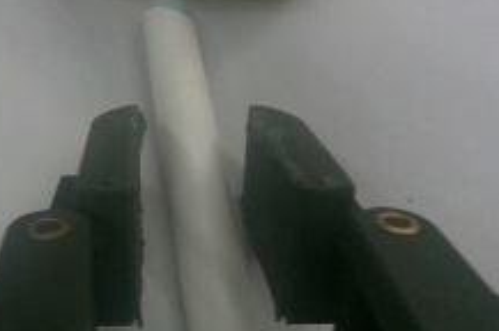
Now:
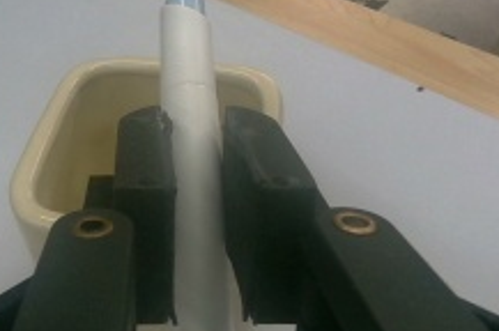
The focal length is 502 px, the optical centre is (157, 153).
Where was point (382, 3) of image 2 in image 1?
out of view
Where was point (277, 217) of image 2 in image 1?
on the gripper
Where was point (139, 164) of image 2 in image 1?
on the gripper
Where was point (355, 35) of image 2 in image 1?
out of view
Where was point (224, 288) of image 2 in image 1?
on the gripper
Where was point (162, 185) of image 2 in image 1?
on the gripper
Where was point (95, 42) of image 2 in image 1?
out of view
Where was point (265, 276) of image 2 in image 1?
on the gripper
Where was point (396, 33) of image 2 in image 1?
out of view
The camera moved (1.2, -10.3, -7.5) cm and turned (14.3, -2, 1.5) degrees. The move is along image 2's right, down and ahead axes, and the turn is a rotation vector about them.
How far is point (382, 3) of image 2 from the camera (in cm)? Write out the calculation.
Same point in image 1: out of view, so can't triangulate
Depth by eye ≈ 164.7 cm
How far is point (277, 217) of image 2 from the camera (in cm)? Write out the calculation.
Same point in image 1: it moves with the camera, so can't triangulate
Depth by eye ≈ 7.7 cm
